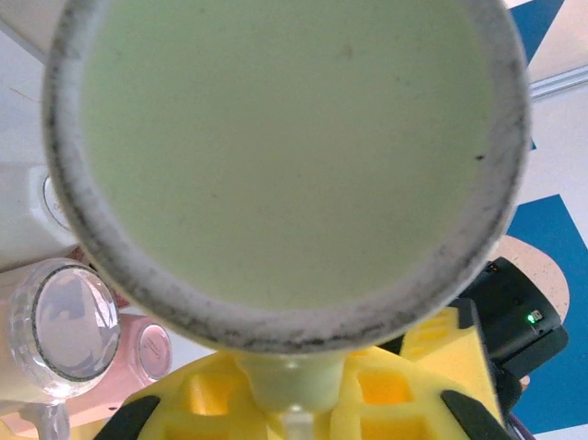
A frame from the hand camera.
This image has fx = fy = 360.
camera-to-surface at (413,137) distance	4.9 centimeters
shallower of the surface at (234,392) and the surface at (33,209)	The surface at (234,392)
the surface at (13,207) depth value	22.1 centimeters
